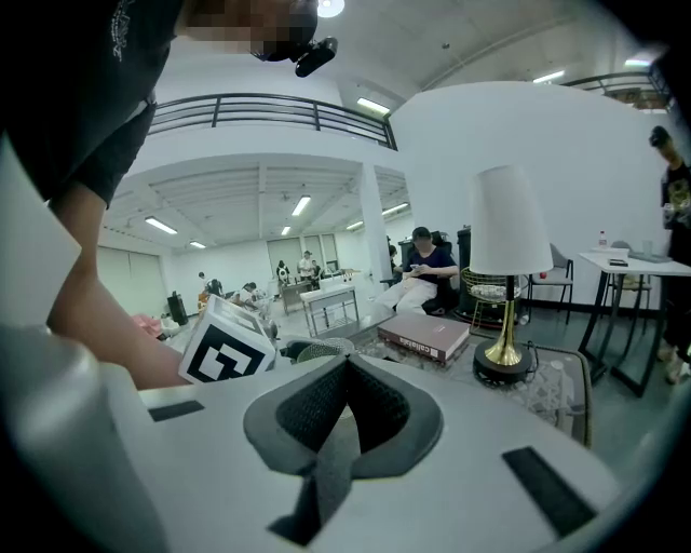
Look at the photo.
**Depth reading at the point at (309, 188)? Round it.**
~3.2 metres.

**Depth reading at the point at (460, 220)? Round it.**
~2.1 metres.

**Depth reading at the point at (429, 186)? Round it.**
~2.3 metres.

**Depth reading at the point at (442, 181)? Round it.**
~2.1 metres.

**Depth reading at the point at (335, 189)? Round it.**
~3.6 metres.

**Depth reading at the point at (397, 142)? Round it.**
~2.6 metres.

